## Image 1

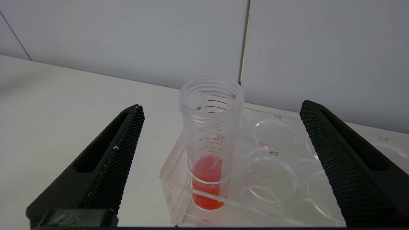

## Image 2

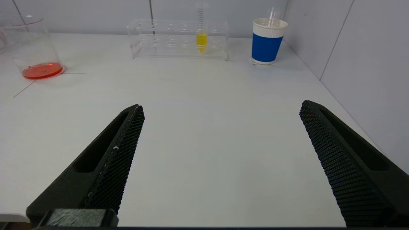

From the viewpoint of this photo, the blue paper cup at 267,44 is four hundred sixty-eight millimetres away.
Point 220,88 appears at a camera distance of four hundred thirteen millimetres.
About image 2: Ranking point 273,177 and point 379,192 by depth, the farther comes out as point 273,177.
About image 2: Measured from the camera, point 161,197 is two hundred twenty-six millimetres away.
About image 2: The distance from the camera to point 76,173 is seventy-five millimetres.
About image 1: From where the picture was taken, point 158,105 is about two hundred eighty-two millimetres away.
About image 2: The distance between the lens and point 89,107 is three hundred fifty millimetres.
